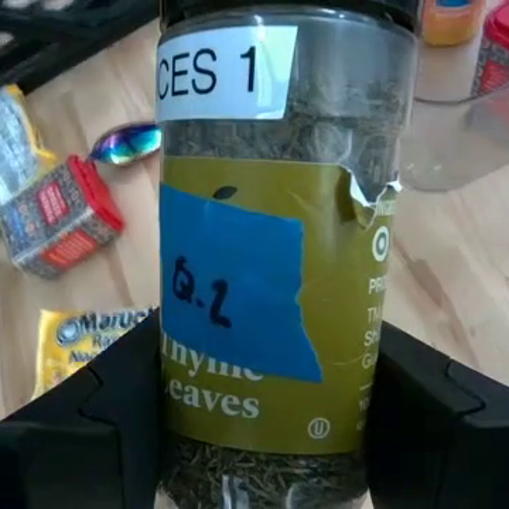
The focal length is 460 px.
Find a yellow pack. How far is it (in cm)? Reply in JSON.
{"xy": [77, 332], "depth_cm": 31.2}
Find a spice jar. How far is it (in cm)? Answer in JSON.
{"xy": [287, 77], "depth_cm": 6.2}
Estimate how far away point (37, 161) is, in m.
0.402
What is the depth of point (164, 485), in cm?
8.3
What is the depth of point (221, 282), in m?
0.070
